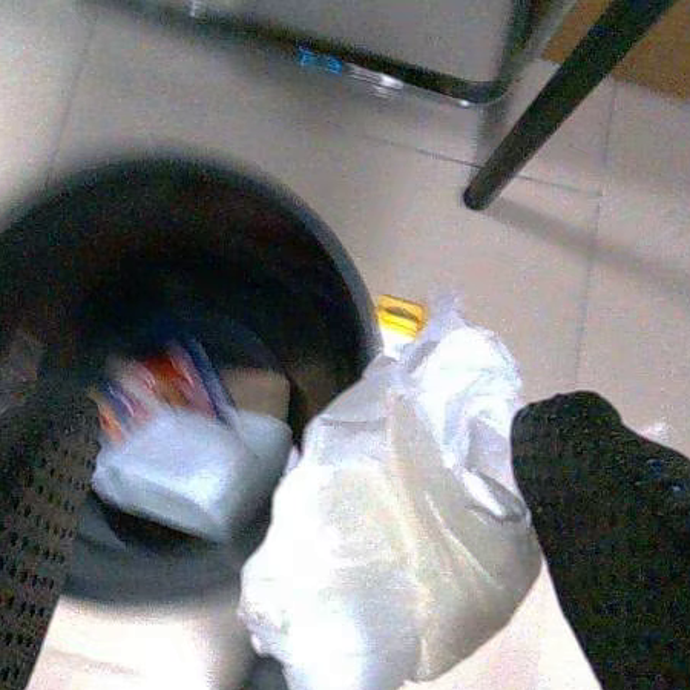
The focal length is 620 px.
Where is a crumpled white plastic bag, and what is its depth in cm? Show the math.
Position in the image: (400, 506)
Endpoints: (306, 432), (499, 629)
Size in pixels = sqrt((499 - 306)^2 + (629 - 432)^2) = 276 px
True size ≈ 4.8 cm
Depth = focal length * true size / size in pixels = 620 * 4.8 / 276 = 10.8 cm
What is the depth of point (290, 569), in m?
0.11
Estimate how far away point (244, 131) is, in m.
0.66
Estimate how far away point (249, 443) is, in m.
0.50
